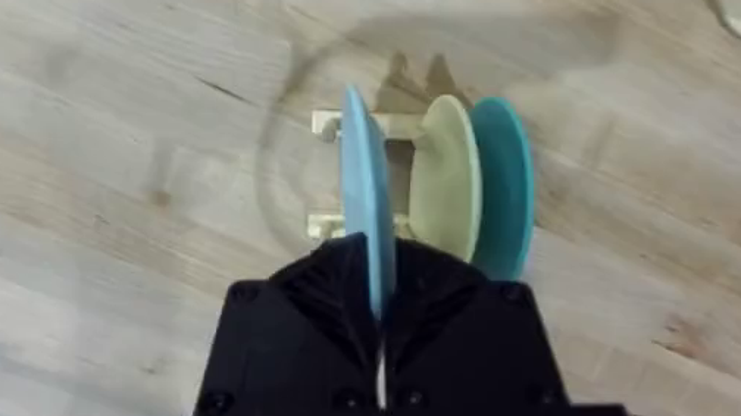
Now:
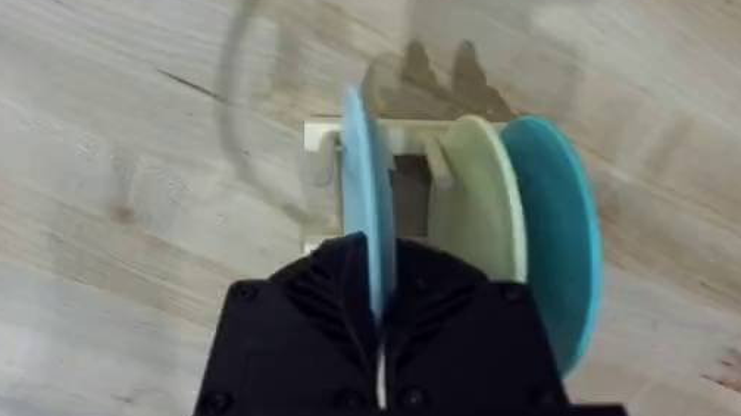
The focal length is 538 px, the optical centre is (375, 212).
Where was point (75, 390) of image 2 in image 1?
[106, 362]
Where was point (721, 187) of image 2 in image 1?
[647, 171]
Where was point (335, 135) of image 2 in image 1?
[337, 122]
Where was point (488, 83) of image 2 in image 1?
[456, 85]
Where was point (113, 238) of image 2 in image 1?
[151, 219]
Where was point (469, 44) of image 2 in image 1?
[440, 57]
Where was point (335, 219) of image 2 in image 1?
[334, 200]
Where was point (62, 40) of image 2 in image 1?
[123, 55]
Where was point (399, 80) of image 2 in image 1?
[386, 84]
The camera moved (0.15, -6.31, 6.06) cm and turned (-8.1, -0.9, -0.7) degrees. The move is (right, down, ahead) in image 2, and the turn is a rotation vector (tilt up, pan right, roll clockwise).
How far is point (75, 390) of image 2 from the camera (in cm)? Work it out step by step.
Same point in image 1: (106, 362)
Lens distortion: small
Corrected for the turn = (106, 362) rotated by (8.1, 0.9, 0.7) degrees = (123, 279)
Parallax in y = 279 - 390 = -111 px
Pixels from centre = 279 - 212 = 67 px
Depth = (focal length * move down - pixels from centre * move ahead) / parallax = (538 * (-6.31) - 67 * 6.06) / (-111) = (-3394.78 - 406.02) / (-111) = -3800.8 / (-111) = 34.2 cm
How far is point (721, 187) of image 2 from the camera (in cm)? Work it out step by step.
Same point in image 1: (647, 171)
Lens distortion: small
Corrected for the turn = (647, 171) rotated by (8.1, 0.9, 0.7) degrees = (664, 96)
Parallax in y = 96 - 187 = -91 px
Pixels from centre = 96 - 212 = -116 px
Depth = (focal length * move down - pixels from centre * move ahead) / parallax = (538 * (-6.31) - (-116) * 6.06) / (-91) = (-3394.78 - (-702.96)) / (-91) = -2691.82 / (-91) = 29.6 cm
